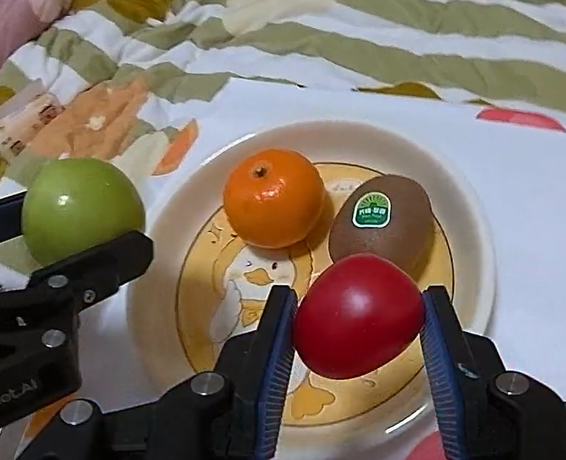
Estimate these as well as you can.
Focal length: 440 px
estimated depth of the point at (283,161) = 0.237 metres.
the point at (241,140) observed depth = 0.278 metres.
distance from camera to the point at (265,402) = 0.079 metres.
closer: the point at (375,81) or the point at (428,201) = The point at (428,201).
